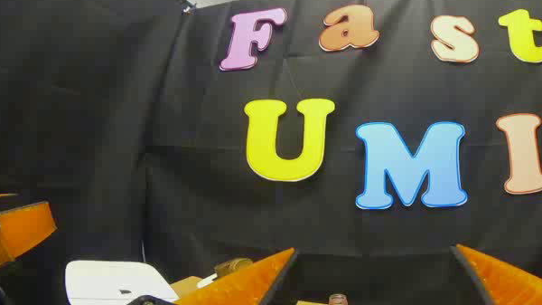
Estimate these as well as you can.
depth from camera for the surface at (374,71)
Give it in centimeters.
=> 94.8 centimeters
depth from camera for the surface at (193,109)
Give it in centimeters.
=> 115.6 centimeters
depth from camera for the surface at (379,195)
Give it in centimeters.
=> 84.3 centimeters
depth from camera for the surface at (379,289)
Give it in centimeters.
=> 78.4 centimeters
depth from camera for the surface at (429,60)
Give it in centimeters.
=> 87.4 centimeters
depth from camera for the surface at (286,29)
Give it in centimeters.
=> 112.7 centimeters
